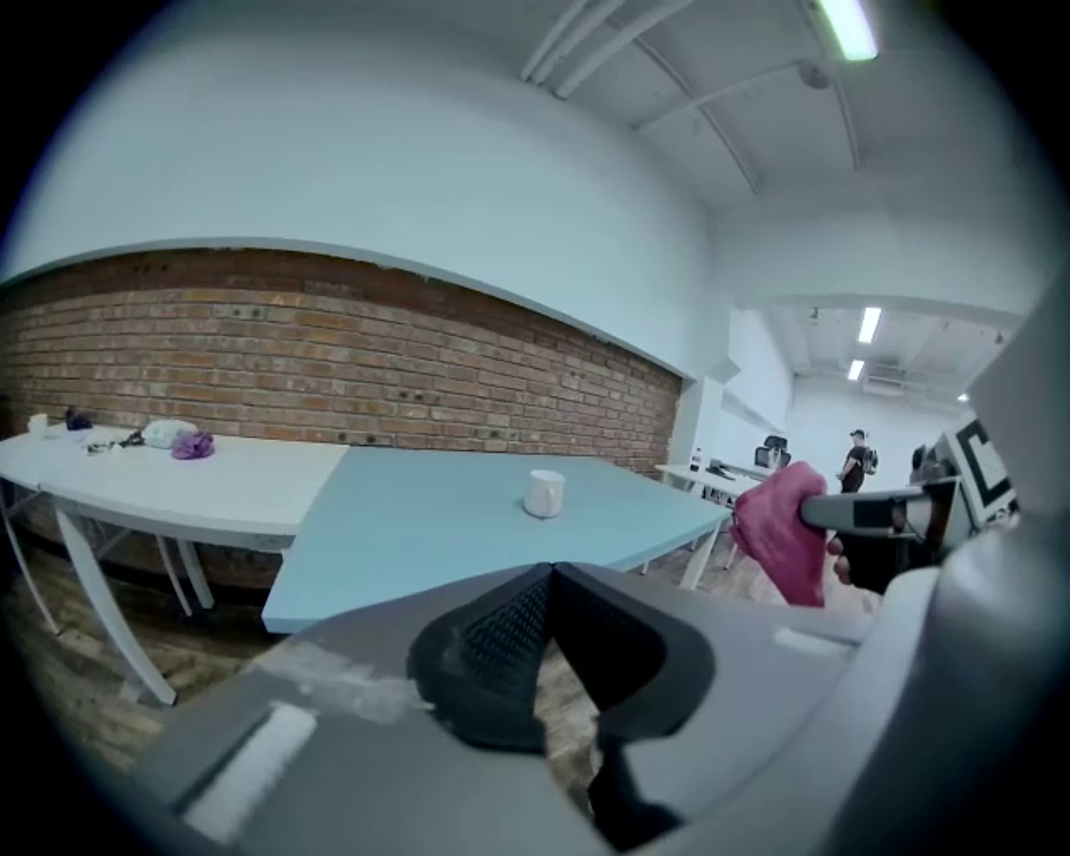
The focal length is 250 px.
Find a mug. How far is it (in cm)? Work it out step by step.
Pixel: (545, 495)
Edges: (541, 517), (546, 470)
Size in pixels = √((546 - 541)² + (517 - 470)²) = 47 px
Physical size ≈ 9.9 cm
Distance = focal length × physical size / size in pixels = 250 × 9.9 / 47 = 52.7 cm
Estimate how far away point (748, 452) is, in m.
2.722
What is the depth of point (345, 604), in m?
0.206
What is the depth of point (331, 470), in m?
0.530
